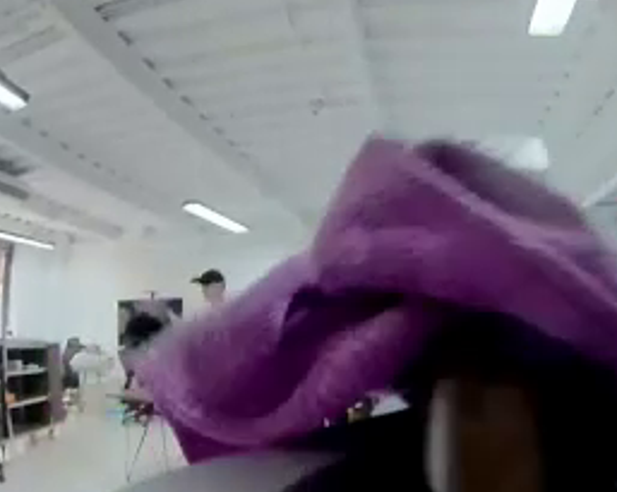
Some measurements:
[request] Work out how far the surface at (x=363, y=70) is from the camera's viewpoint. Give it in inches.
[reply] 86 in.
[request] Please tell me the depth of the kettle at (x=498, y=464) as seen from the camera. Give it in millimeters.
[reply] 61 mm.
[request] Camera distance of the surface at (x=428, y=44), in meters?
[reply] 2.10 m.
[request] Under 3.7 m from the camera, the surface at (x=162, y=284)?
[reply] No.
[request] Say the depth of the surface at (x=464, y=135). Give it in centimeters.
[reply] 321 cm.
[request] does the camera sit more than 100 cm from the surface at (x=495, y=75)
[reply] Yes.
